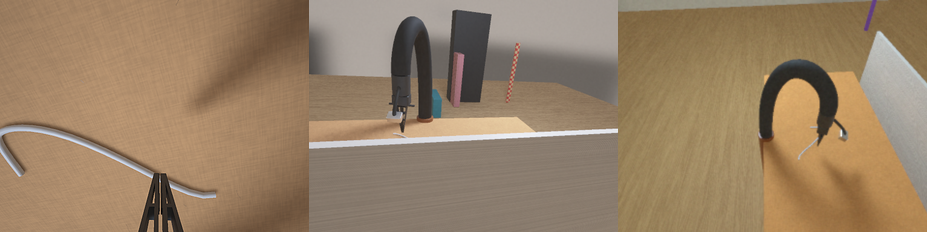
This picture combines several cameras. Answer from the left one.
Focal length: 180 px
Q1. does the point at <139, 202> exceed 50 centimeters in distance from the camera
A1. No.

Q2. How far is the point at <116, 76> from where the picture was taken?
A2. 15.7 centimeters.

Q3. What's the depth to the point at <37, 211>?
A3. 23.4 centimeters.

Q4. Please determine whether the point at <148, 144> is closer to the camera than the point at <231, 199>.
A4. Yes.

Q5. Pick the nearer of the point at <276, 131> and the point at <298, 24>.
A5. The point at <298, 24>.

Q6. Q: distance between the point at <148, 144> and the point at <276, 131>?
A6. 12.9 centimeters.

